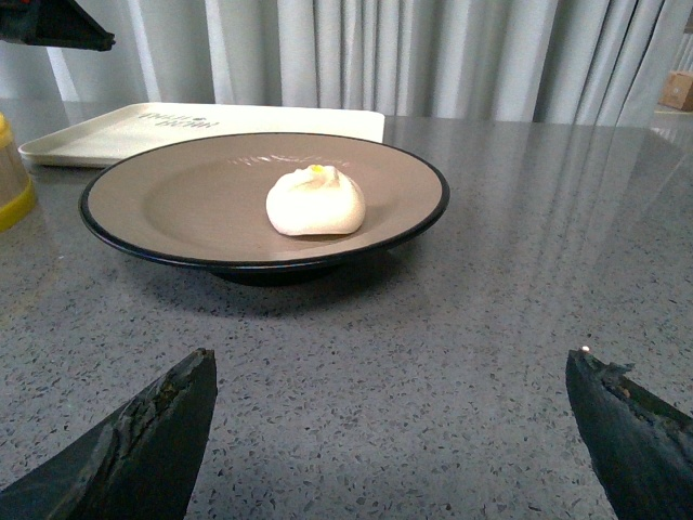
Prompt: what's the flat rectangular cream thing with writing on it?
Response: It looks like a shallow cream tray.

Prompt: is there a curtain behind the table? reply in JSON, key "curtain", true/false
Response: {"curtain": true}

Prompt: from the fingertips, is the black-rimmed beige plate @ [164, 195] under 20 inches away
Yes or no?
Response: yes

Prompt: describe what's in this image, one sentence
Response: A speckled gray tabletop holds a dark-rimmed plate with a pale bun on it, with a cream tray and a light curtain behind and dark gripper fingers at the lower corners.

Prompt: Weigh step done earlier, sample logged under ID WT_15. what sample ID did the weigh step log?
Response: WT_15

